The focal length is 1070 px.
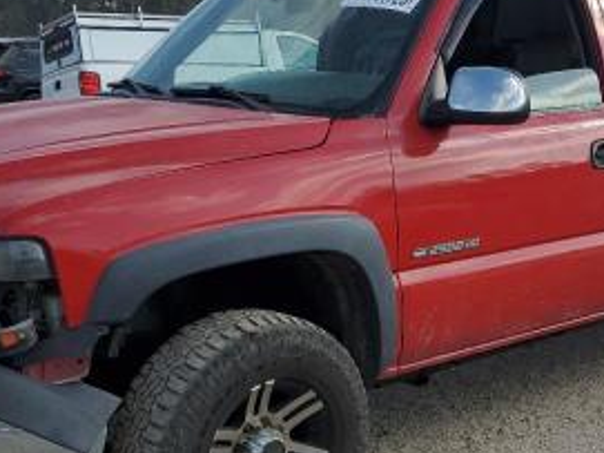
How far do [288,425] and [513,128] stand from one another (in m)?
1.31

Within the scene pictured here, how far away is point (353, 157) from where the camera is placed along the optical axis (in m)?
3.31

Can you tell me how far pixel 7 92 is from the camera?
18610 mm

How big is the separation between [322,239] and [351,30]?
94 centimetres

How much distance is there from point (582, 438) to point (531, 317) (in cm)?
68

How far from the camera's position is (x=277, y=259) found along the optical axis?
10.8 ft

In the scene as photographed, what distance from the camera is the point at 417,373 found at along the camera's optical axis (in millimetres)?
3744

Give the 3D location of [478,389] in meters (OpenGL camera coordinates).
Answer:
(0.80, -0.74, -4.80)

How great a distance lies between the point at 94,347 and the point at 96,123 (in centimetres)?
76

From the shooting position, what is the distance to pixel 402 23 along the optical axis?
3654 millimetres

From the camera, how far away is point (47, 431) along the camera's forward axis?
2744mm

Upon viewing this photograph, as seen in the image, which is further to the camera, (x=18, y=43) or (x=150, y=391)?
(x=18, y=43)

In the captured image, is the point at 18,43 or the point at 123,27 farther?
the point at 18,43

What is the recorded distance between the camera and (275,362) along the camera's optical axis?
121 inches

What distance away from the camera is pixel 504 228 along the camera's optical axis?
3.66 metres

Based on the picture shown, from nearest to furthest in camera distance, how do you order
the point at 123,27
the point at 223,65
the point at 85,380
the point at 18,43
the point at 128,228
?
the point at 128,228, the point at 85,380, the point at 223,65, the point at 123,27, the point at 18,43

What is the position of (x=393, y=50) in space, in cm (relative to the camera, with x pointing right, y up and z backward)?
(31, 59, -360)

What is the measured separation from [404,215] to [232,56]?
1087 millimetres

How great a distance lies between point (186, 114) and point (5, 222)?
90cm

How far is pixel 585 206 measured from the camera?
3.89 m

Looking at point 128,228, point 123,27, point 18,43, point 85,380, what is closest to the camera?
point 128,228

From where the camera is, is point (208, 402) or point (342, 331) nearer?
point (208, 402)

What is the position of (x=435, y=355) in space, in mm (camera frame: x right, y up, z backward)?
(461, -446, -3643)
